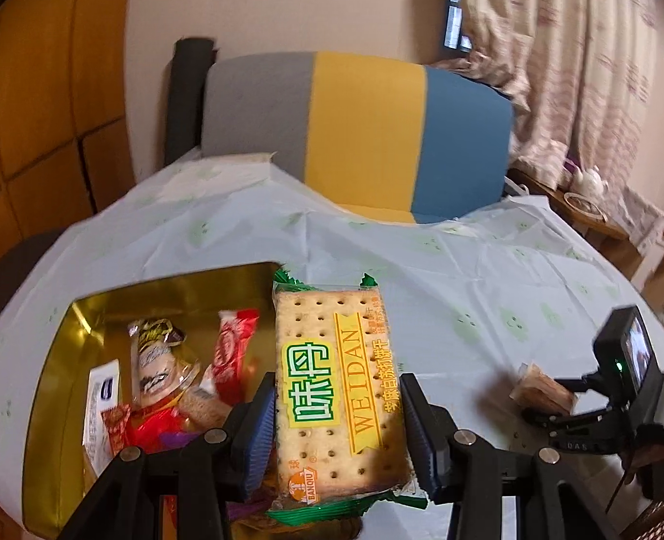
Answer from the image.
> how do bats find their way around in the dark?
most bats make high-pitched calls and listen for the echoes.
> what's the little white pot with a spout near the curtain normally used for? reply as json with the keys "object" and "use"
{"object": "teapot", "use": "brewing and pouring tea"}
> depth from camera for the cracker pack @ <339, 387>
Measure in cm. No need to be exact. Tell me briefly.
Roughly 10 centimeters.
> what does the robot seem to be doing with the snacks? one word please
sorting
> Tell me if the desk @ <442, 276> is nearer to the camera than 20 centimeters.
no
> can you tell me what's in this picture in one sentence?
a black gripper holds a packaged biscuit near a gold box of wrapped snacks on a table with a pale cover, with a striped chair behind it and another gripper holding something on the right.
